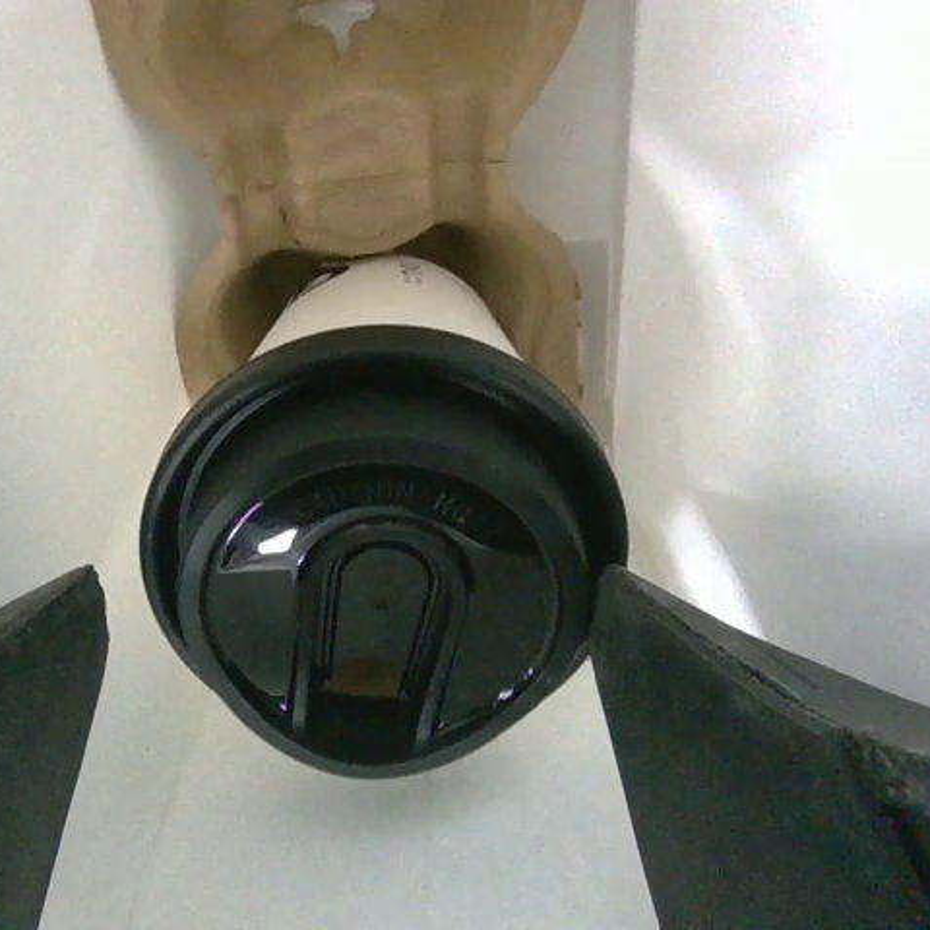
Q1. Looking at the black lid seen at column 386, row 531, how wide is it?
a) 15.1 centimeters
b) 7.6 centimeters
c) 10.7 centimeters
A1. b) 7.6 centimeters

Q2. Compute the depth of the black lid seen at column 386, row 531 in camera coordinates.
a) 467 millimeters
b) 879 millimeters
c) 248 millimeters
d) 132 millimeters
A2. d) 132 millimeters

